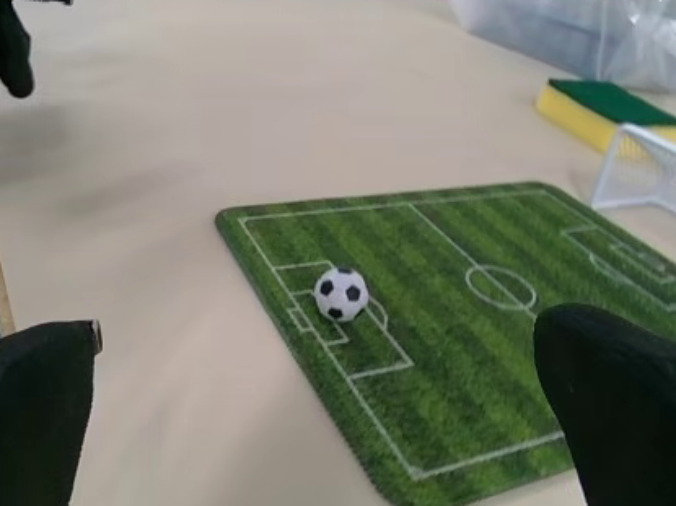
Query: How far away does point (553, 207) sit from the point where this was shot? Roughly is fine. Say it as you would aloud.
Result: sixteen inches
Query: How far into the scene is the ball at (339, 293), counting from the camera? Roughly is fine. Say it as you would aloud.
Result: eleven inches
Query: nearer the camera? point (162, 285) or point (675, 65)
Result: point (162, 285)
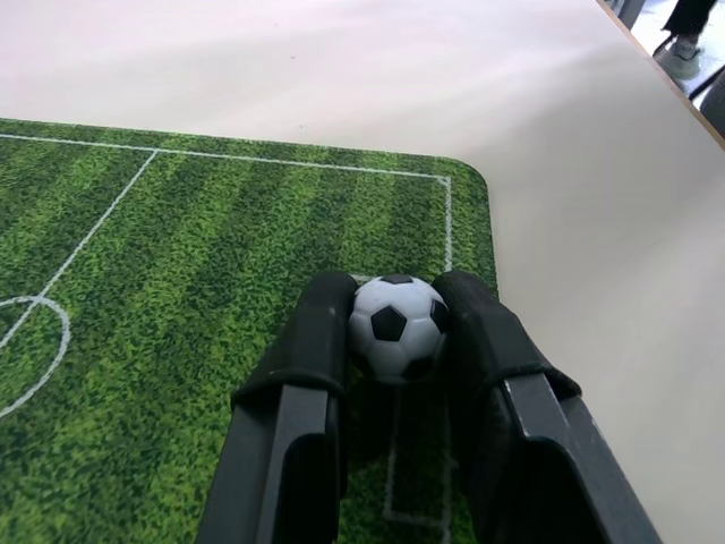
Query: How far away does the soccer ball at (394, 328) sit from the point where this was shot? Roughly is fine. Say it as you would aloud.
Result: three inches
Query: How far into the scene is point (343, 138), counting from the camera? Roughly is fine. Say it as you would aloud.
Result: seven inches
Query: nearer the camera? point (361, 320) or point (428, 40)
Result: point (361, 320)
